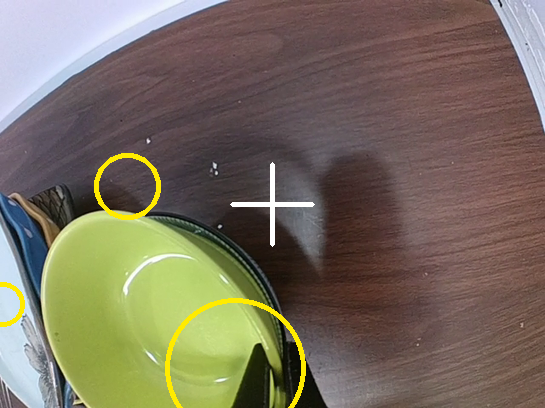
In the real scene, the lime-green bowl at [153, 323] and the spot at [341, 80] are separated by 6.7 inches, point to point.
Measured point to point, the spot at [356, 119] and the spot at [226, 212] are 3.7 inches apart.
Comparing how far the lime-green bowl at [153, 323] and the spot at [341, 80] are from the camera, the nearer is the lime-green bowl at [153, 323].
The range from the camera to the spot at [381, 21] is 6.1 inches.
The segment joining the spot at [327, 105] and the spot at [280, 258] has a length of 3.7 inches.
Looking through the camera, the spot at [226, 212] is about 6.8 inches away.
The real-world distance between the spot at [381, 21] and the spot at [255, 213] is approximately 5.9 inches.
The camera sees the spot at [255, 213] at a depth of 6.6 inches.
